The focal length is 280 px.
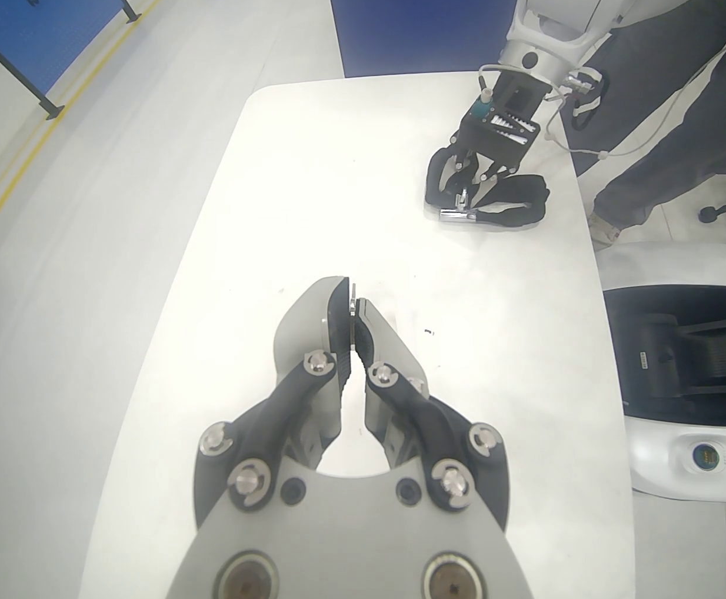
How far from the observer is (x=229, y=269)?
0.420m

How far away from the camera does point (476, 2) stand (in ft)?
1.785

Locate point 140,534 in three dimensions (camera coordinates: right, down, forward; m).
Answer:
(-0.260, 0.276, 0.297)

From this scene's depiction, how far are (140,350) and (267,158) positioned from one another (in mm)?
1109

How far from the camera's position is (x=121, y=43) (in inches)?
93.74

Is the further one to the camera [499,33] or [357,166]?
[499,33]

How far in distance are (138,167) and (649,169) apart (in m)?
2.296

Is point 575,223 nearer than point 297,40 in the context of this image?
Yes

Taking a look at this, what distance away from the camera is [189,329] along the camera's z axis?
390 mm

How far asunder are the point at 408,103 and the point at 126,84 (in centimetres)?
282.9

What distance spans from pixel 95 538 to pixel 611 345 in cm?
66.1

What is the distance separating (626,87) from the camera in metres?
0.610

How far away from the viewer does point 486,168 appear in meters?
0.391

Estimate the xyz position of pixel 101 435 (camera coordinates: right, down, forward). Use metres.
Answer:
(-1.041, 0.543, 1.026)

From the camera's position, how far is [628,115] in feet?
2.118

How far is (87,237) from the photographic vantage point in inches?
56.29

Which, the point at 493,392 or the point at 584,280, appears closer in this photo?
the point at 493,392

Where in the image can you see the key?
(353, 291)
